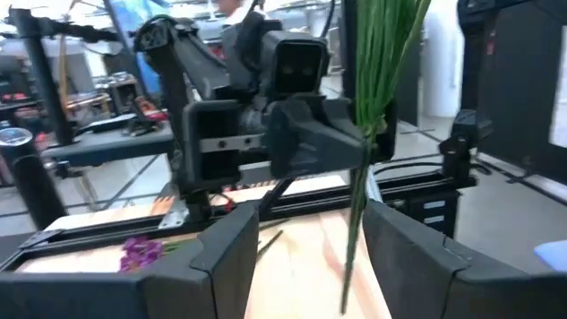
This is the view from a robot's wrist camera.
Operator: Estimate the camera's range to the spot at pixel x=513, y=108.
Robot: 2.225 metres
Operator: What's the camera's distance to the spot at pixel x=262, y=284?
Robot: 0.458 metres
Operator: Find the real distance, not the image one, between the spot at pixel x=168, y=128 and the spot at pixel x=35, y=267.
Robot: 0.496 metres
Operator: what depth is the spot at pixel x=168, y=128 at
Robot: 0.936 metres
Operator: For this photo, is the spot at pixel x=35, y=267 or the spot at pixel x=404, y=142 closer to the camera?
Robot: the spot at pixel x=35, y=267
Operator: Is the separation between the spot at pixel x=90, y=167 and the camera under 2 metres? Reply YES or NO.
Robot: YES
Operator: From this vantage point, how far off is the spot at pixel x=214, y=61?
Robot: 0.405 metres
